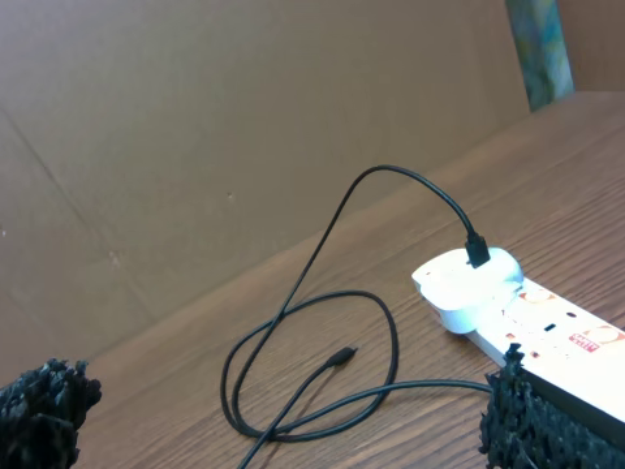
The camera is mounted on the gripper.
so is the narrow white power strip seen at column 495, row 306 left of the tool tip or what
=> Nope
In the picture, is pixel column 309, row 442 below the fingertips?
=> Yep
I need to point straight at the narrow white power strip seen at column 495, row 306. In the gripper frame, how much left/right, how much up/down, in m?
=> right 0.145 / down 0.102
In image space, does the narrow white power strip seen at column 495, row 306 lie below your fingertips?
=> Nope
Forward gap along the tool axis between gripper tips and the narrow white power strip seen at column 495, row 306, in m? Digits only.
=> 0.181
